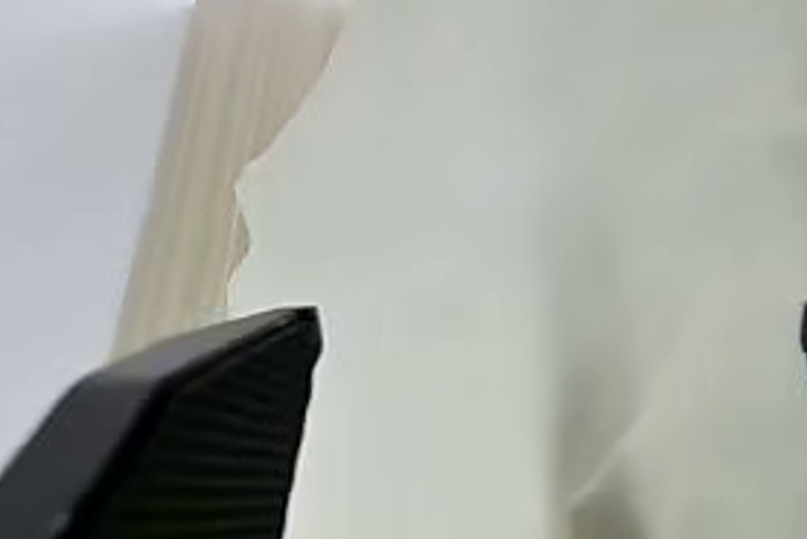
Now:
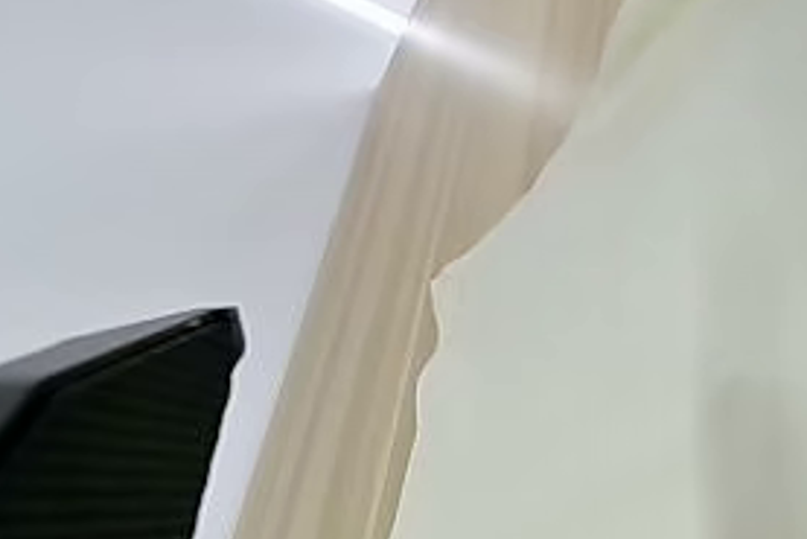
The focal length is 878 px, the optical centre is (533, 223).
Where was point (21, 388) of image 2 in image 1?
on the gripper
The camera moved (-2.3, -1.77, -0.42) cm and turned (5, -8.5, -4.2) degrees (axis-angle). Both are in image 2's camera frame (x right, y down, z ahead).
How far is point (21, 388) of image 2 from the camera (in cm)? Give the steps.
In image 1: it moves with the camera, so can't triangulate
Depth by eye: about 6.6 cm
